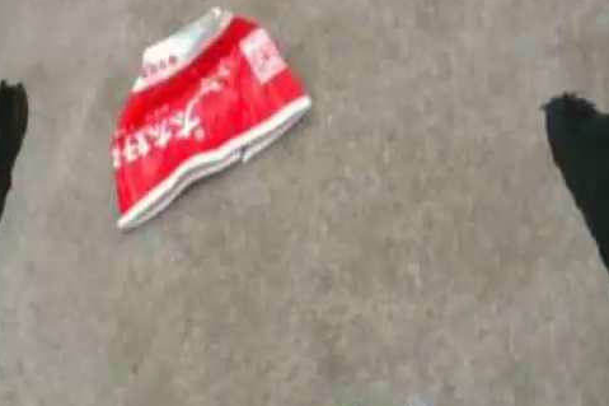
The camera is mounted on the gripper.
1. Length of the red snack packet?
[1] 4.1 inches
[2] 6.0 inches
2
2. I want to know how far the red snack packet is from the camera.
[1] 20.2 inches
[2] 68.2 inches
[3] 37.1 inches
1
